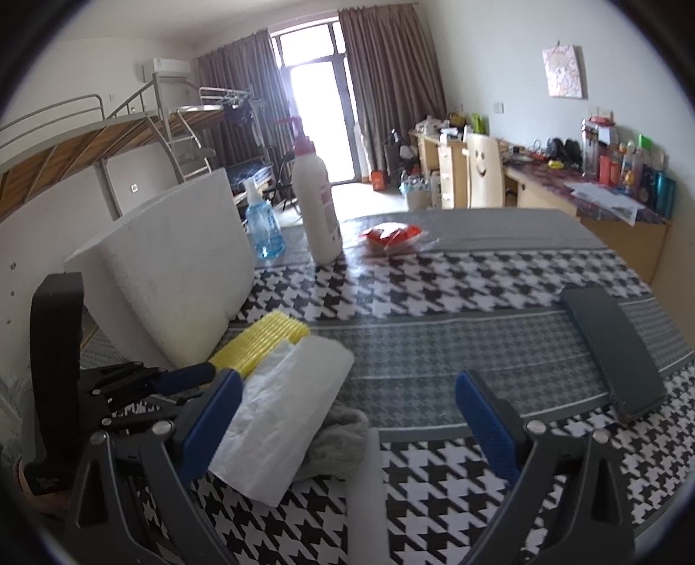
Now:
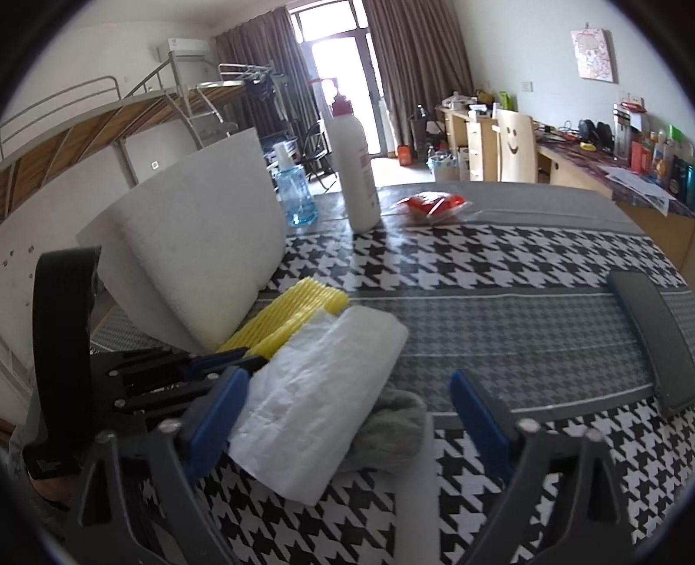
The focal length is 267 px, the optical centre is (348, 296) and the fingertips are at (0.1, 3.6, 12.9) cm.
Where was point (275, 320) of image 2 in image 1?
[245, 348]
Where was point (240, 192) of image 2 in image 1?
[211, 232]
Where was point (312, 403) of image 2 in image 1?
[269, 418]
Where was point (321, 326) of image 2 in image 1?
[283, 354]
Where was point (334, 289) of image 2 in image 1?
[296, 320]
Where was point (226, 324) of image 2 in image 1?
[200, 351]
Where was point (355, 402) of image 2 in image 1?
[305, 417]
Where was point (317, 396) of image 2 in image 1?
[274, 412]
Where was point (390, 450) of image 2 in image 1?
[339, 458]
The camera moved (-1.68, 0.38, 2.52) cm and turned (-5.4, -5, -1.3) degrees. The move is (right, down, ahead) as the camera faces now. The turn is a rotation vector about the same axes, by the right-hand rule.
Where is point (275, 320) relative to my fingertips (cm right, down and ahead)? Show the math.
Same point in image 1: (245, 348)
Lens distortion: small
Without the rotation = (245, 348) rotated by (5.4, 5, 1.3) degrees = (271, 319)
Shift in x = 271 − 275 = -4 px, too small to triangulate
Estimated depth ≈ 20.8 cm
Right of the camera ≈ -5.9 cm
Down from the camera ≈ 2.0 cm
From the fingertips = (right, down, depth) − fingertips = (-5.9, 2.0, 20.8) − (0.1, 3.6, 12.9) = (-6.0, -1.6, 7.9) cm
Would the fingertips close on that exact spot? no
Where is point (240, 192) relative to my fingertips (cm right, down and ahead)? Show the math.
Same point in image 1: (211, 232)
Lens distortion: too large to triangulate
Estimated depth ≈ 22.6 cm
Right of the camera ≈ -10.2 cm
Down from the camera ≈ -9.8 cm
From the fingertips = (right, down, depth) − fingertips = (-10.2, -9.8, 22.6) − (0.1, 3.6, 12.9) = (-10.3, -13.4, 9.7) cm
Would the fingertips close on that exact spot? no
